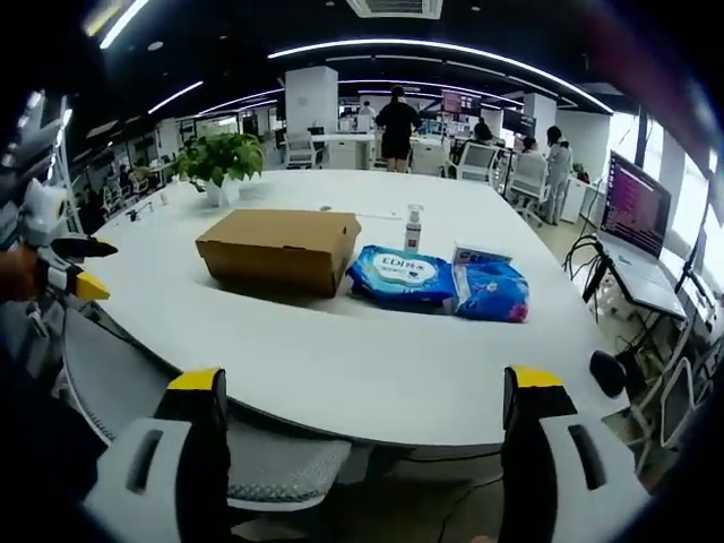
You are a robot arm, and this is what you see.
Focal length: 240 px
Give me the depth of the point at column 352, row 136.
It's about 316.8 cm away.
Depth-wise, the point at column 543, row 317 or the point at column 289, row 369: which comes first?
The point at column 289, row 369 is closest.
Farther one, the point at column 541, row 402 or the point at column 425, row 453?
Farther: the point at column 425, row 453
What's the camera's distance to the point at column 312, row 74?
The camera is 411.5 cm from the point at column 312, row 74.
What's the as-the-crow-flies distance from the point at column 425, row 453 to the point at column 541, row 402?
That's roughly 22.0 cm.
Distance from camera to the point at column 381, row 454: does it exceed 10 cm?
yes
